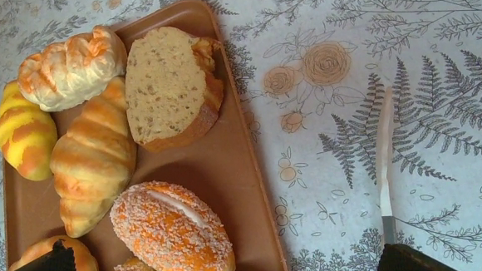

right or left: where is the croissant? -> Left.
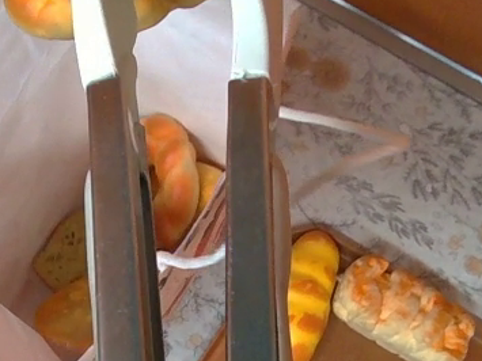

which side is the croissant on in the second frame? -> Right.
